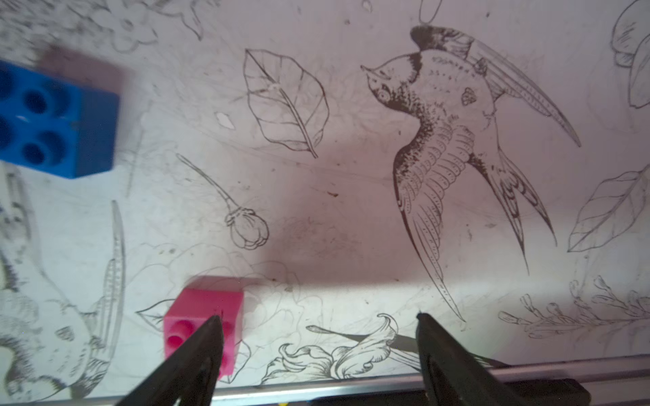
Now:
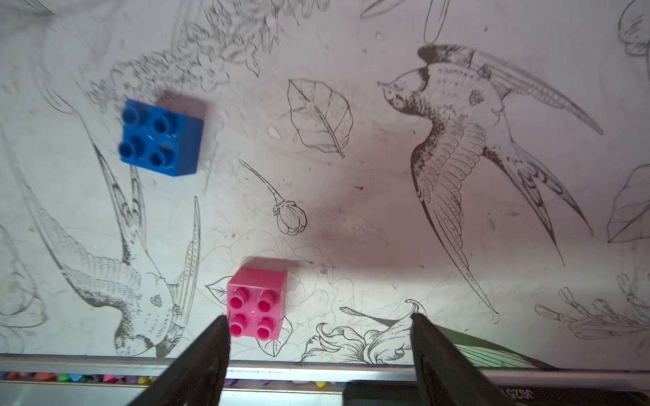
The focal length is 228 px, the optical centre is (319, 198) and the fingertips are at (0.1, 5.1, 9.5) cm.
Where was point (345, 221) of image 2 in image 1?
[315, 232]
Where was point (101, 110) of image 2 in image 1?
out of view
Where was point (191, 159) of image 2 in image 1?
[102, 150]
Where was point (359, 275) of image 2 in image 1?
[328, 291]
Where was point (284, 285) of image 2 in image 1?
[241, 307]
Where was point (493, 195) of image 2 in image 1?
[474, 205]
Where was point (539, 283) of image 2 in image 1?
[504, 291]
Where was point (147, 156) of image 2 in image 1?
[17, 147]
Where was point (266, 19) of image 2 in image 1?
out of view
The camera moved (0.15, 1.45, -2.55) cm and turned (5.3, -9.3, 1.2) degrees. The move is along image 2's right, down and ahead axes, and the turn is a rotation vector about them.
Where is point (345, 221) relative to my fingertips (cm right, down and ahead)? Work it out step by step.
Same point in image 1: (315, 232)
Lens distortion: small
Corrected for the turn = (315, 232) rotated by (-5.3, 9.3, -1.2) degrees = (354, 254)
Shift in y = 254 − 221 = 33 px
Pixels from centre = 254 − 198 = 56 px
Depth = (focal length × move down − pixels from centre × move ahead) ÷ shift = (228 × 1.45 − 56 × (-2.55)) ÷ 33 = (330.6 − (-142.8)) ÷ 33 = 473.4 ÷ 33 = 14.3 cm
Right of the camera ≈ 1.6 cm
Down from the camera ≈ 1.3 cm
From the fingertips = (right, down, depth) − fingertips = (1.6, 1.3, 14.3) − (0.1, 5.1, 9.5) = (1.5, -3.8, 4.8) cm
Would the fingertips close on that exact spot? no
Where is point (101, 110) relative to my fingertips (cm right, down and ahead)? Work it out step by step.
Same point in image 1: out of view, so can't triangulate
Depth ≈ 13.9 cm
Right of the camera ≈ -13.3 cm
Down from the camera ≈ -5.0 cm
From the fingertips = (right, down, depth) − fingertips = (-13.3, -5.0, 13.9) − (0.1, 5.1, 9.5) = (-13.4, -10.1, 4.4) cm
Would the fingertips close on that exact spot? no
